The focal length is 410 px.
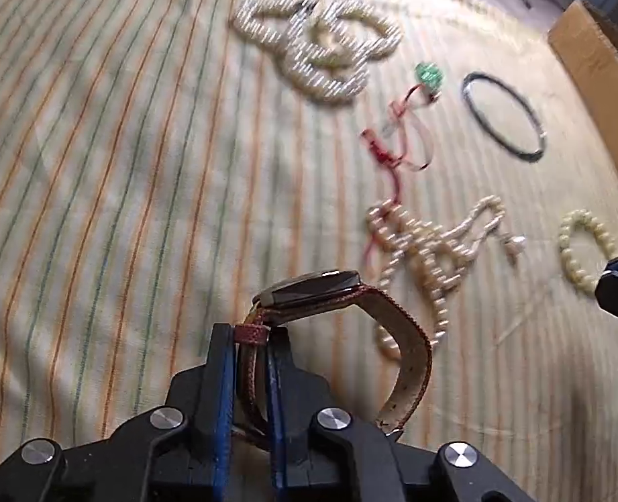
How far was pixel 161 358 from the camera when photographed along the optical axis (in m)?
0.12

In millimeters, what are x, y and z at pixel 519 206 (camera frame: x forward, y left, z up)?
(207, -118, 23)

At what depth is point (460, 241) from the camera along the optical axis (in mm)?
181

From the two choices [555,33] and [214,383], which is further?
[555,33]

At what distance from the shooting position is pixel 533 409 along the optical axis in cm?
16.0

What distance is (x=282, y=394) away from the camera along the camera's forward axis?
0.09 m

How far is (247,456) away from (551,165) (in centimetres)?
24.8

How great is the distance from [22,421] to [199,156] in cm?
11.6

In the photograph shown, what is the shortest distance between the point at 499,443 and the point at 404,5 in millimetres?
285

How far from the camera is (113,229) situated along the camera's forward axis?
0.429 feet

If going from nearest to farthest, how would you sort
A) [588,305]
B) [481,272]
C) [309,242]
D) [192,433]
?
[192,433] < [309,242] < [481,272] < [588,305]

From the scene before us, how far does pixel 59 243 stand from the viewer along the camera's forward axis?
0.12 m

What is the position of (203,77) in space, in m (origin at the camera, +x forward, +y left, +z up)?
(0.171, 0.046, 0.079)

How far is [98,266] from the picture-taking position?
0.12 m

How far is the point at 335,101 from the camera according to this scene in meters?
0.19

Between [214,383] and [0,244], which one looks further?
[0,244]

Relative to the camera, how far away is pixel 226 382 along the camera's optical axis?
0.09 m

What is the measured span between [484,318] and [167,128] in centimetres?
15.6

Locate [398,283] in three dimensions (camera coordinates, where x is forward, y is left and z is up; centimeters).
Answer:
(16.2, -3.6, -1.3)

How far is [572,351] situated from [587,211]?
106mm

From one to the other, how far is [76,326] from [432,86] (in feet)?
0.73

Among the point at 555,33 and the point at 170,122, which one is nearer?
the point at 170,122

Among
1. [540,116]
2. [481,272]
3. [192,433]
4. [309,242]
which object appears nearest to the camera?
[192,433]
